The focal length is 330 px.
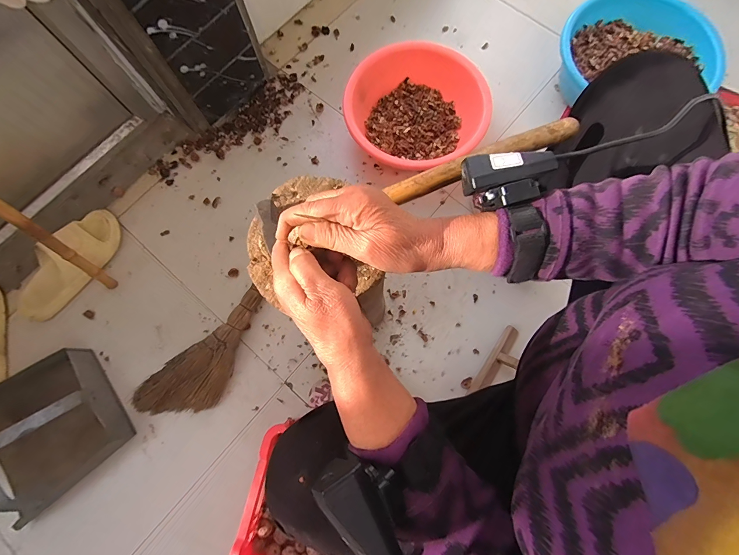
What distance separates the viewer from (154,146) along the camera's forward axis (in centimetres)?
89.2

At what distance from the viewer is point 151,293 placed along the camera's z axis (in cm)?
80.4

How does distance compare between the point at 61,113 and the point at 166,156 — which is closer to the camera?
the point at 61,113

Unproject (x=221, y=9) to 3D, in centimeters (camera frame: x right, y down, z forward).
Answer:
(-31.2, -56.5, 70.3)

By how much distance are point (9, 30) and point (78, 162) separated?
10.96 inches

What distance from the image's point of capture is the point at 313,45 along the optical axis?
0.970 metres

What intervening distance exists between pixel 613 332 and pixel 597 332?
0.62 inches

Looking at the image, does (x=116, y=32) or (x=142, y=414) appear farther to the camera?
(x=142, y=414)

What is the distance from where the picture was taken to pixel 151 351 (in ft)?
2.522

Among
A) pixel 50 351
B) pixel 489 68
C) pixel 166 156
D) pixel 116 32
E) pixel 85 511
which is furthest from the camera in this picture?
pixel 489 68

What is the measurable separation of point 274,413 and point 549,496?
0.641 meters

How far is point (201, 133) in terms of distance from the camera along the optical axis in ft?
2.899

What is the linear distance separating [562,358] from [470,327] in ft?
1.464

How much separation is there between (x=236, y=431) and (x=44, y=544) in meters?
0.428

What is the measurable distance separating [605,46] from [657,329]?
3.270 ft

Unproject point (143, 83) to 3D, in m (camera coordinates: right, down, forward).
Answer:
(-0.549, -0.470, 0.811)

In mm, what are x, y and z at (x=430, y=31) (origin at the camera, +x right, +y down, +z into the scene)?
(186, -741, 1009)

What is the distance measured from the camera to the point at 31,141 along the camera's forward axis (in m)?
0.742

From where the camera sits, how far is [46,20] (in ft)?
2.058

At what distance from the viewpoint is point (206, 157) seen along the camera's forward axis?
2.904ft

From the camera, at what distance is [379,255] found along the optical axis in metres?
0.260

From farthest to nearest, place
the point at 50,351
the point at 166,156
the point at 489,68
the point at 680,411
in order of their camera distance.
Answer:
the point at 489,68, the point at 166,156, the point at 50,351, the point at 680,411
